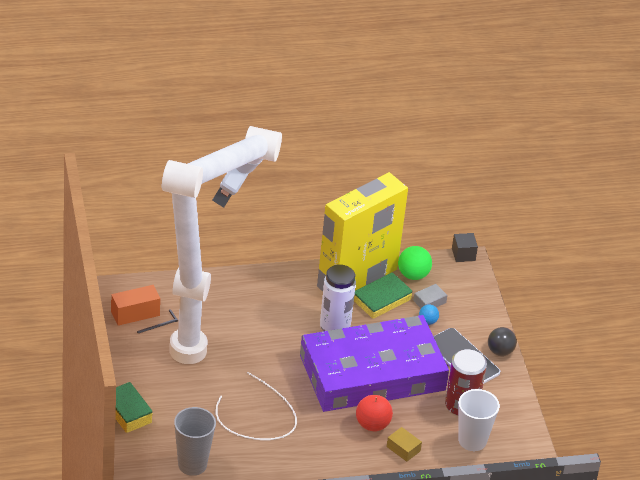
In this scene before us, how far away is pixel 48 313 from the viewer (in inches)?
231.27

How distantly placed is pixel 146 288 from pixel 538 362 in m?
1.389

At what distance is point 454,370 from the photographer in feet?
15.140

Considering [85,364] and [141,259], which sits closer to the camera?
[85,364]

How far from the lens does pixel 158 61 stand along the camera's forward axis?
6.596 metres

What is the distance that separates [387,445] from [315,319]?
355 millimetres

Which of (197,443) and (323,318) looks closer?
(197,443)

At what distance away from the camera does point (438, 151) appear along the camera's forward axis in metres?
6.414

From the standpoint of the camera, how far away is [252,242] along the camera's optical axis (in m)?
6.108

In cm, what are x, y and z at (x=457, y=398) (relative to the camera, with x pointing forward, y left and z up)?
(465.0, -25.9, -29.8)

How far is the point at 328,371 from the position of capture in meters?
4.664

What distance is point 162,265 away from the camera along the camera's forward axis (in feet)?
19.764

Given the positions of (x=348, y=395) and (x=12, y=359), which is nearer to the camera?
(x=348, y=395)

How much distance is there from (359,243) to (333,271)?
105mm

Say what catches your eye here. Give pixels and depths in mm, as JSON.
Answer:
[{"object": "ball", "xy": [502, 341], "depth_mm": 4770}, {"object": "block", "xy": [135, 305], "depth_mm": 4772}]

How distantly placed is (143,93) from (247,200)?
1.595 feet

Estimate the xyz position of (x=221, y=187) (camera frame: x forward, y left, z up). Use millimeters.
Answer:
(4721, 188, 100)

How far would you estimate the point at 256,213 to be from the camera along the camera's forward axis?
6.187 metres
